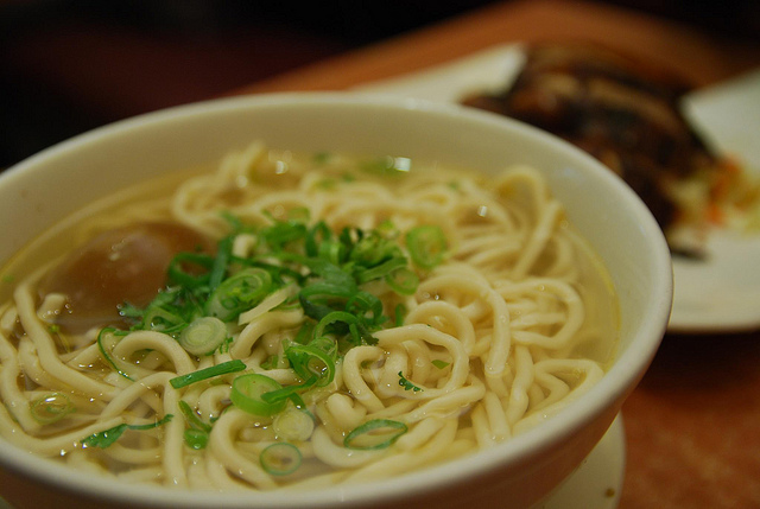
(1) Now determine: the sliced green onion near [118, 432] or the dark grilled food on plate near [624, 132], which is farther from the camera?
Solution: dark grilled food on plate
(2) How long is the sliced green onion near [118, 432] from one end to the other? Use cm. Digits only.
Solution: 2.0
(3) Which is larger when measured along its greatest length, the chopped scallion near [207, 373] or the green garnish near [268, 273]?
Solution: green garnish
